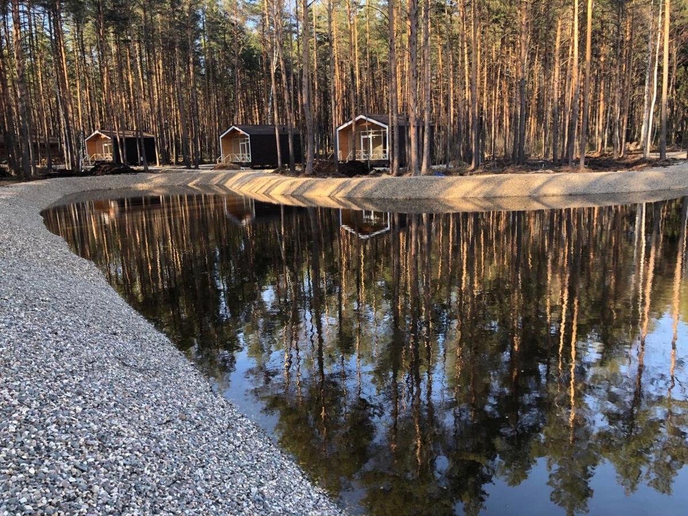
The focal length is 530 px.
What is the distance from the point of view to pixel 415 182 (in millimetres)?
27172

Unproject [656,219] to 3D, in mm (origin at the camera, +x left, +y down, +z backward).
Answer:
(-10371, -1264, -17500)

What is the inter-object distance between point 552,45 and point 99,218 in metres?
36.3

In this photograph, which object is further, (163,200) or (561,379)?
(163,200)

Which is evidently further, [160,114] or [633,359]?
[160,114]

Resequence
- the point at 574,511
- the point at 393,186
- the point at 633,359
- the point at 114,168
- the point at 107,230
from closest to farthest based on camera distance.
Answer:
the point at 574,511, the point at 633,359, the point at 107,230, the point at 393,186, the point at 114,168

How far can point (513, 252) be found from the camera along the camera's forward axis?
43.8 ft

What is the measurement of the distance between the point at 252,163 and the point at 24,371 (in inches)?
1631

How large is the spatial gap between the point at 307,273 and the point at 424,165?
17.9m

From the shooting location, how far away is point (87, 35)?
165 feet

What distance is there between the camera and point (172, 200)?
28.5 metres

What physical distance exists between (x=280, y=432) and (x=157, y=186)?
3594cm

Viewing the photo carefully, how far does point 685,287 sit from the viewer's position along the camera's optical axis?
9875 millimetres

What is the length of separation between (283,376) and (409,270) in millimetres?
5699

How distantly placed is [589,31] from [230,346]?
2545cm

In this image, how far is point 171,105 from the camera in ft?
167

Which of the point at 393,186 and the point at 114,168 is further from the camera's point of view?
the point at 114,168

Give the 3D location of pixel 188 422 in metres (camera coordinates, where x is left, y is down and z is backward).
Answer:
(1.49, 1.59, -5.08)

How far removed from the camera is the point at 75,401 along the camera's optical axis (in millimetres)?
4805

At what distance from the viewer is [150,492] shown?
143 inches

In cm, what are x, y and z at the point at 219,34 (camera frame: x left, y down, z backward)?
(1209, -2181, -5141)

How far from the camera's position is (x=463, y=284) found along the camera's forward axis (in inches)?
423

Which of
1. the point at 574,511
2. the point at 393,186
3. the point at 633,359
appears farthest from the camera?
the point at 393,186
